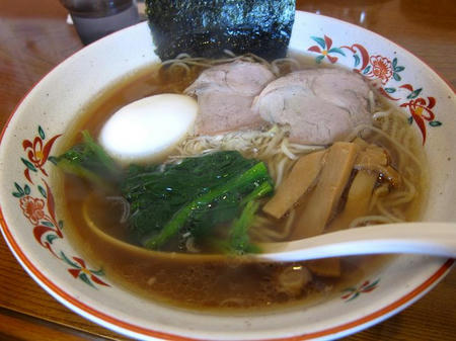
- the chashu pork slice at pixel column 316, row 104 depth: 31.8 centimetres
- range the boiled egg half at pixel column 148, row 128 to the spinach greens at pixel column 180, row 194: 5.2 centimetres
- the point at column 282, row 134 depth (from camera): 31.5 centimetres
